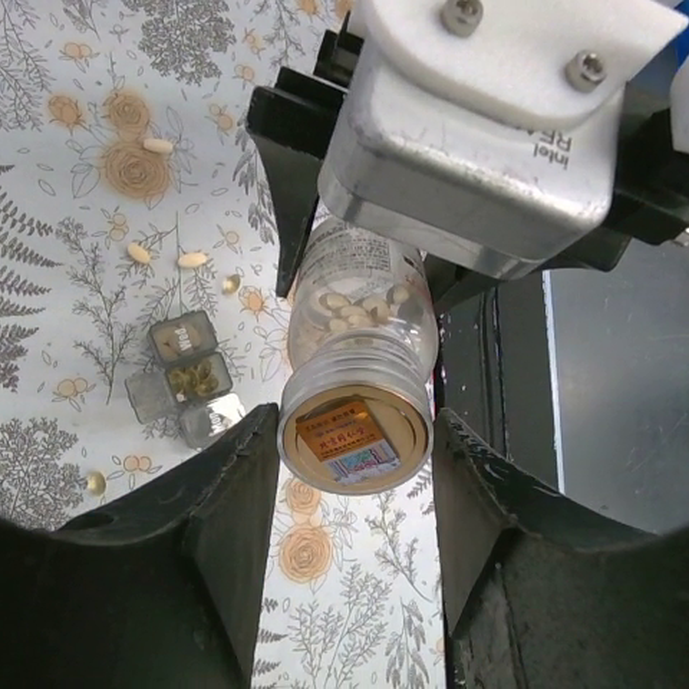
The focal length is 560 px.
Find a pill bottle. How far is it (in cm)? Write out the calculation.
Location: (363, 333)
Edge pixels: (289, 351), (432, 365)
Apparent size = √((432 − 289)² + (365 − 351)²) = 144 px
Physical size ≈ 4.1 cm
Distance from the camera = focal length × physical size ÷ apparent size = 560 × 4.1 ÷ 144 = 15.9 cm
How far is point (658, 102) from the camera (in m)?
0.088
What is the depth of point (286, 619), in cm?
38.3
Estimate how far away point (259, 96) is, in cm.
12.6
